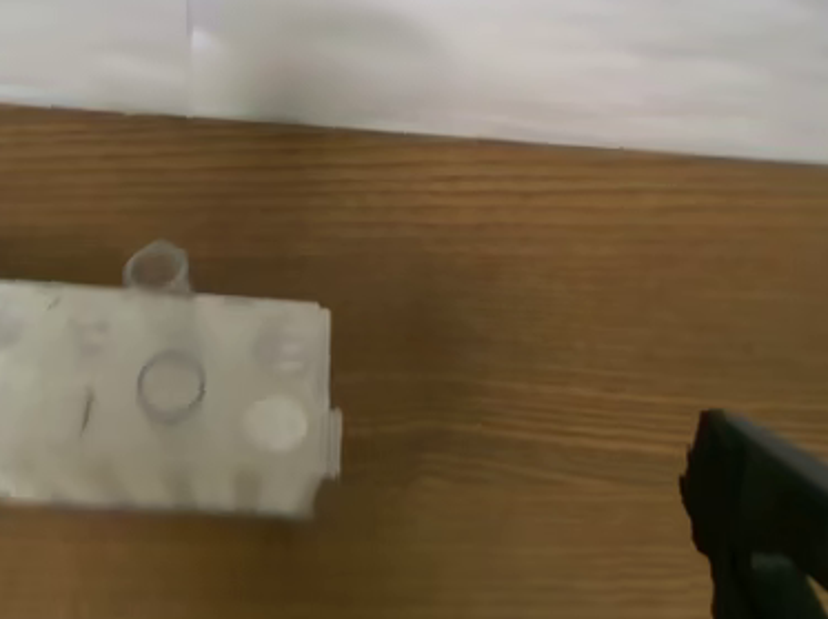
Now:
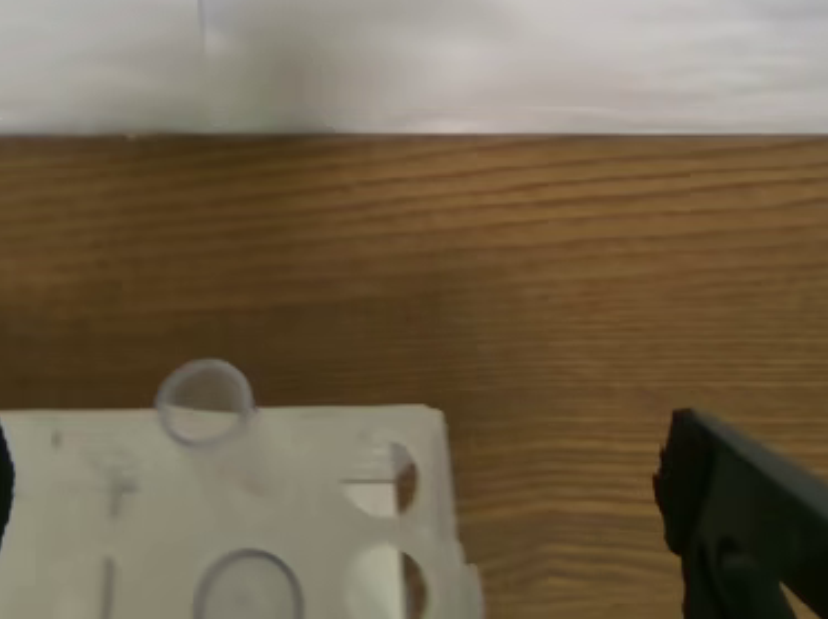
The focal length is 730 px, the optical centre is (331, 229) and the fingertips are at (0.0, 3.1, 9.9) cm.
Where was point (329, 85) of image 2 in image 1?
[292, 86]
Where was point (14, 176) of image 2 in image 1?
[30, 137]
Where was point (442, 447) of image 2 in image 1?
[327, 335]
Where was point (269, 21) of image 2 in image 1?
[244, 31]
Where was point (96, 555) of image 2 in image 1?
[78, 383]
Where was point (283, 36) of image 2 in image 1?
[254, 44]
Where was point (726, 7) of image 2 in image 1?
[618, 47]
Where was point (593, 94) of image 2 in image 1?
[509, 108]
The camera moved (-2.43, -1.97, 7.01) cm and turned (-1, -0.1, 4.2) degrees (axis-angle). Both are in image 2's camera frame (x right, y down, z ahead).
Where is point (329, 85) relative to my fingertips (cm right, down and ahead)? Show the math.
In image 1: (292, 86)
Lens distortion: small
Without the rotation = (292, 86) rotated by (1, 0.1, -4.2) degrees = (282, 76)
Disparity in x = 282 − 329 = -47 px
Pixels from centre = 282 − 331 = -49 px
Depth = (focal length × move right − pixels from centre × move ahead) / disparity = (730 × (-2.43) − (-49) × 7.01) / (-47) = (-1773.9 − (-343.49)) / (-47) = -1430.41 / (-47) = 30.4 cm
Right of the camera = (x − centre x) × depth / focal length = (329 − 331) × 30.4 / 730 = -0.1 cm
Down from the camera = (y − centre y) × depth / focal length = (85 − 229) × 30.4 / 730 = -6.0 cm
From the fingertips = (right, down, depth) − fingertips = (-0.1, -6.0, 30.4) − (0.0, 3.1, 9.9) = (-0.1, -9.1, 20.5) cm
Would closing now pinch that exact spot? no
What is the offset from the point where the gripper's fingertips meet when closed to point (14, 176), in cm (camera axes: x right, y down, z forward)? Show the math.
In image 1: (30, 137)
Lens distortion: small
Without the rotation = (30, 137) rotated by (1, 0.1, -4.2) degrees = (24, 146)
Disparity in y = 146 − 176 = -30 px
Pixels from centre = 146 − 229 = -83 px
Depth = (focal length × move down − pixels from centre × move ahead) / disparity = (730 × (-1.97) − (-83) × 7.01) / (-30) = (-1438.1 − (-581.83)) / (-30) = -856.27 / (-30) = 28.5 cm
Right of the camera = (x − centre x) × depth / focal length = (14 − 331) × 28.5 / 730 = -12.4 cm
Down from the camera = (y − centre y) × depth / focal length = (176 − 229) × 28.5 / 730 = -2.1 cm
From the fingertips = (right, down, depth) − fingertips = (-12.4, -2.1, 28.5) − (0.0, 3.1, 9.9) = (-12.4, -5.2, 18.6) cm
Would closing now pinch that exact spot? no
